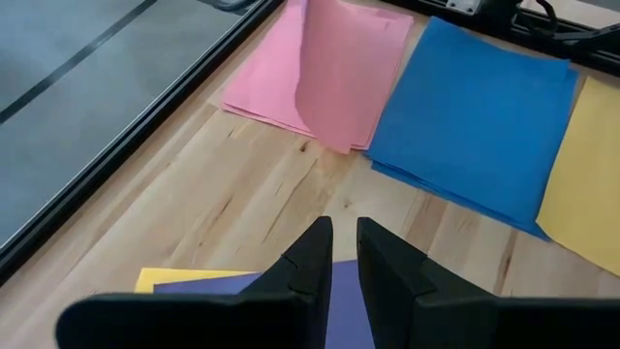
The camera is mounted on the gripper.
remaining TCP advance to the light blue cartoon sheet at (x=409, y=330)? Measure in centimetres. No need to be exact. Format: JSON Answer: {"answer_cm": null}
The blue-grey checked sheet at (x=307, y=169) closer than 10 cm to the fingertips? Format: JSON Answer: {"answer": null}
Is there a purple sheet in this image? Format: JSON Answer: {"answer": true}
